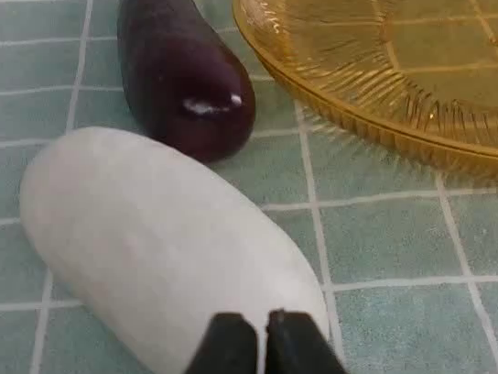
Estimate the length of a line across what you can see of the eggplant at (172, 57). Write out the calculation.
Real size ≈ 4.3 cm
Endpoints: (124, 88), (215, 32)
Size in pixels = √((215 − 124)² + (88 − 32)²) = 107 px
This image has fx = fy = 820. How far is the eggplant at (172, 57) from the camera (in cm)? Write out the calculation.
Depth = focal length × real size / size in pixels = 820 × 4.3 / 107 = 33.0 cm
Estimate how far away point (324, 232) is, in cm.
29.7
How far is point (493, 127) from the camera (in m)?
0.337
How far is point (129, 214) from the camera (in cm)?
23.9
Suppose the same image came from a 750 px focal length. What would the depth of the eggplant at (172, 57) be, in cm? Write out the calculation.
Depth = focal length × real size / size in pixels = 750 × 4.3 / 107 = 30.1 cm
